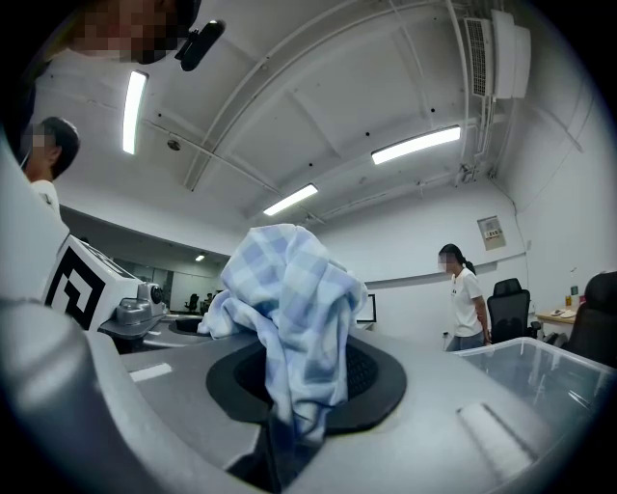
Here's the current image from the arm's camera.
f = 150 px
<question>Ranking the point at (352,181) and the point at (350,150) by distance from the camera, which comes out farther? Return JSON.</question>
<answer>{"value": "point at (352,181)"}</answer>
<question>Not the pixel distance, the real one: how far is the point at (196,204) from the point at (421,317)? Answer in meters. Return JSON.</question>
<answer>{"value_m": 5.03}</answer>
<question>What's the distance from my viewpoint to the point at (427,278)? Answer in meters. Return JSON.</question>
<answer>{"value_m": 2.07}</answer>
